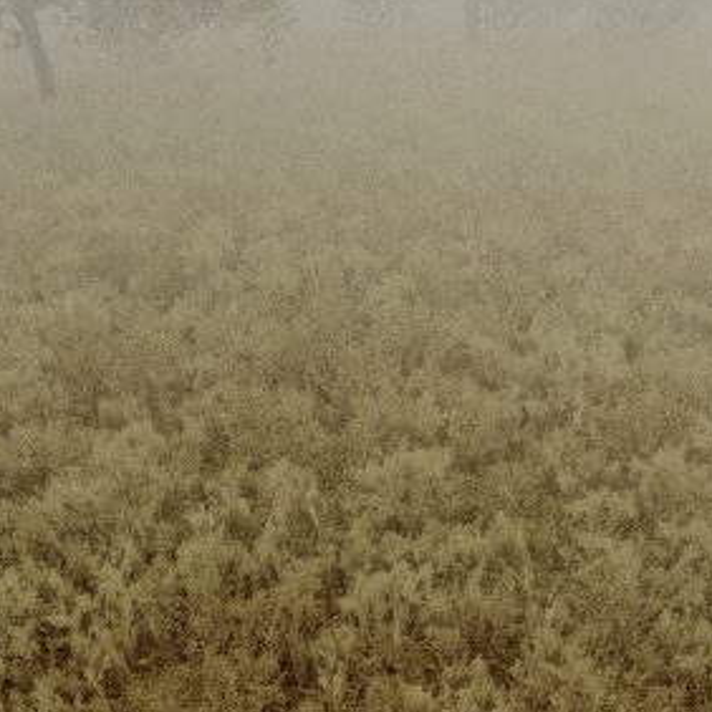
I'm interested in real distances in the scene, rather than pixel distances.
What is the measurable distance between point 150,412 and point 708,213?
7629 millimetres

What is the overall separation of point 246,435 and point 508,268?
3629 millimetres

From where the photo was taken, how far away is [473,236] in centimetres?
1094

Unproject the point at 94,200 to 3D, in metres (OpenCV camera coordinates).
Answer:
(-3.74, -2.09, 12.11)

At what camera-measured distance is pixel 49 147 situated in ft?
50.1

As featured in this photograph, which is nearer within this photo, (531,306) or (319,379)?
(319,379)

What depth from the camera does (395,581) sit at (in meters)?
4.61

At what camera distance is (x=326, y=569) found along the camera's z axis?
4.96 m

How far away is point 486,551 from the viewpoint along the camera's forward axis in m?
4.97

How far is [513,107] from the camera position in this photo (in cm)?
1777

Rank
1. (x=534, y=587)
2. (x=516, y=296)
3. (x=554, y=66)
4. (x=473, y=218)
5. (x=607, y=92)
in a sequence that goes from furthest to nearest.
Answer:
(x=554, y=66), (x=607, y=92), (x=473, y=218), (x=516, y=296), (x=534, y=587)

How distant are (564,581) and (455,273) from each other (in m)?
4.32

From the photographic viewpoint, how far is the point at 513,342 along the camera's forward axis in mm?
8039

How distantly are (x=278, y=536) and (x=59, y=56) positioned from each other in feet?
96.9

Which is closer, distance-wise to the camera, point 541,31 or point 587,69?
point 587,69

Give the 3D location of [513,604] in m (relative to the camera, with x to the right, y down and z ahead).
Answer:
(0.88, 1.40, 4.36)

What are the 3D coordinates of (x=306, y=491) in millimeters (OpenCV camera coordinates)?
(-353, 986, 5673)

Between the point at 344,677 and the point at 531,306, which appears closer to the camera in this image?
the point at 344,677

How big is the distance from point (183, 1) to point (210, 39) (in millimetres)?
9458

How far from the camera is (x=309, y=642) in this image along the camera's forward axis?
415cm

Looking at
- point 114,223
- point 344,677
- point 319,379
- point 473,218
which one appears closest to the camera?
point 344,677

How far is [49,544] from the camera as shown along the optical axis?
5182 millimetres
